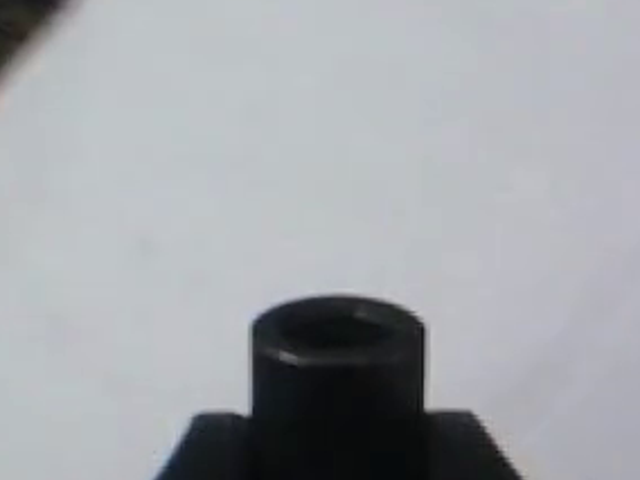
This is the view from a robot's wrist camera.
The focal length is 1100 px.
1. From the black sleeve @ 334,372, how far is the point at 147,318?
39.4 cm
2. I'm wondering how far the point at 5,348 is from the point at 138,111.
13.5 cm
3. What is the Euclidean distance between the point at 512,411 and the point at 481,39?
17.9 cm
